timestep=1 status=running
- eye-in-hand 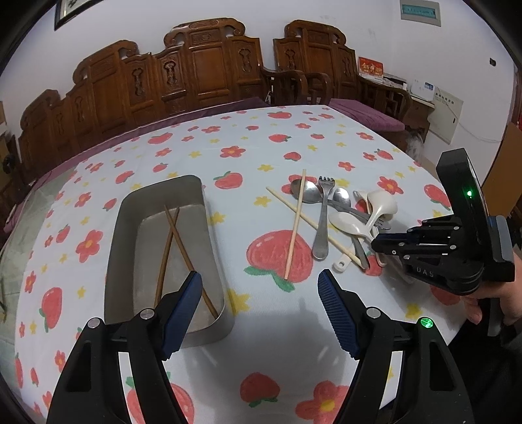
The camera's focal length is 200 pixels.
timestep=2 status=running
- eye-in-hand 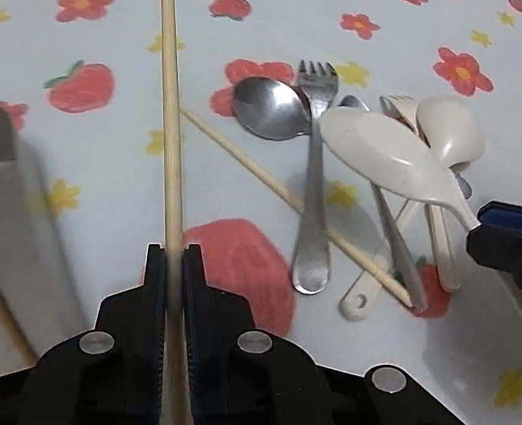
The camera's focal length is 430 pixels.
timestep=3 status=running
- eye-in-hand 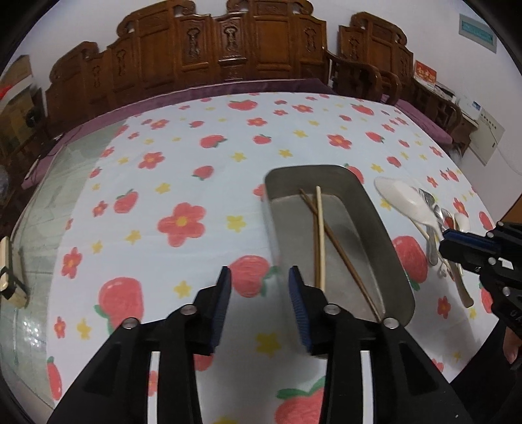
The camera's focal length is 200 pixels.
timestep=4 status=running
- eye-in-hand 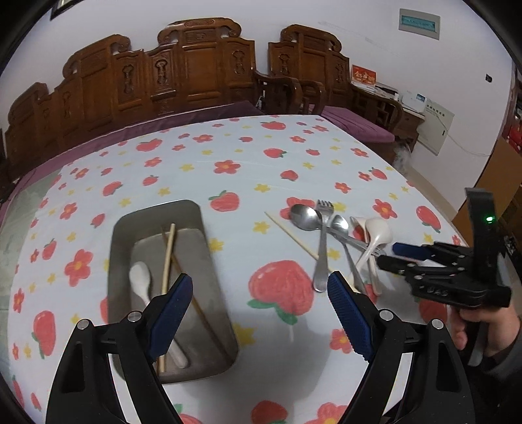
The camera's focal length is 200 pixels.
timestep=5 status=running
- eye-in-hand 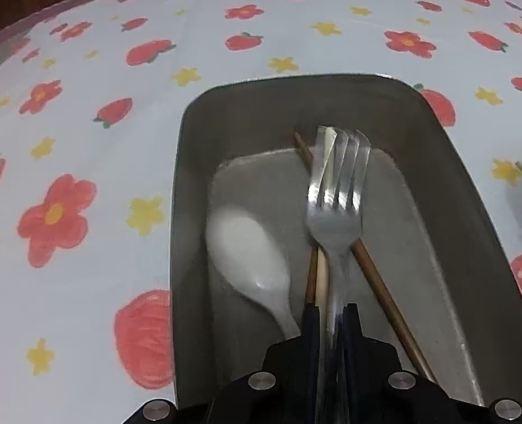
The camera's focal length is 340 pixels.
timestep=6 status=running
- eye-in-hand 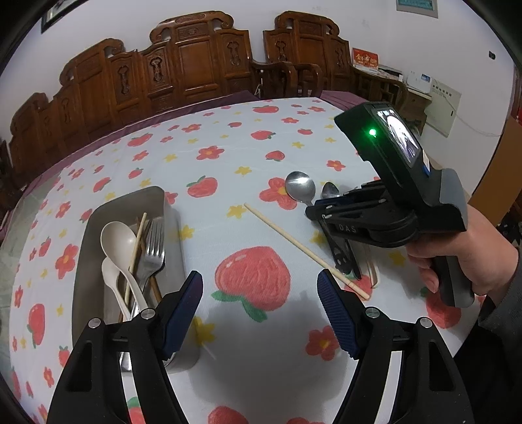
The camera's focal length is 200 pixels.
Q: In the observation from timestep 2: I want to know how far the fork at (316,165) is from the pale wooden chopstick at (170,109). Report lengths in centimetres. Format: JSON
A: {"value_cm": 12.2}
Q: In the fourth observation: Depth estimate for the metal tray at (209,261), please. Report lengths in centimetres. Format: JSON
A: {"value_cm": 25.0}
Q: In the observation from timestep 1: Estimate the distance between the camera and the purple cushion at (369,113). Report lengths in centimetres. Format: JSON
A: {"value_cm": 95.8}
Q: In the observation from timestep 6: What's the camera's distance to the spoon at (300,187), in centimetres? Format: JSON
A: {"value_cm": 26.8}
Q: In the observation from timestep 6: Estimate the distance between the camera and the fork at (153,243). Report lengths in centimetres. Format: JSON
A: {"value_cm": 22.4}
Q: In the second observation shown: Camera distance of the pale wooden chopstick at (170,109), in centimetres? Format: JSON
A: {"value_cm": 15.5}
